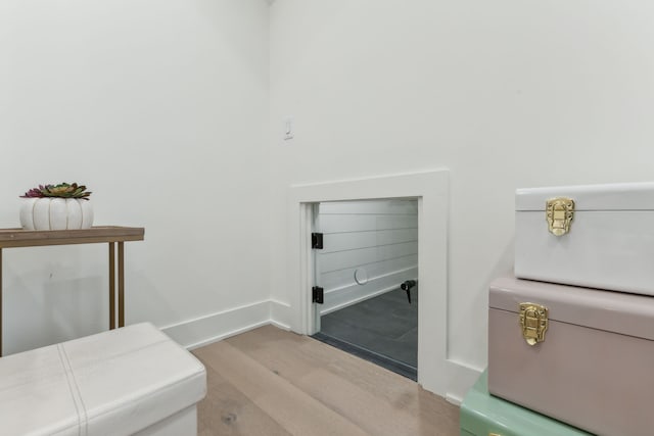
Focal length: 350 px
Can I get the width of the gold latch on white trunk located at (x=533, y=322)?

~4.1 centimetres

Report the longest visible dimension of the gold latch on white trunk located at (x=533, y=322).

~6.3 centimetres

What's the distance to the gold latch on white trunk located at (x=533, y=322) from the camera position?

~53.6 centimetres

